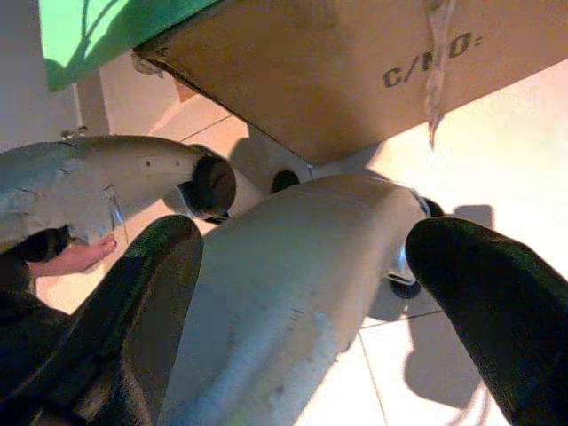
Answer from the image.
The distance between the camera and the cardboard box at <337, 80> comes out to forty centimetres.
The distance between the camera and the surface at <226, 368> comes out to eleven centimetres.
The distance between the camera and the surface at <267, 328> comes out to twelve centimetres.
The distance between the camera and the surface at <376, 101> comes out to forty-eight centimetres.
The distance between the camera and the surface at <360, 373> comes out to sixty-two centimetres.
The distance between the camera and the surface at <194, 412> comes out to ten centimetres.
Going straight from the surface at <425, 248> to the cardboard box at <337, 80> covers thirty-four centimetres.
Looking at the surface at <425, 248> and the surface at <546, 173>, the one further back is the surface at <546, 173>.
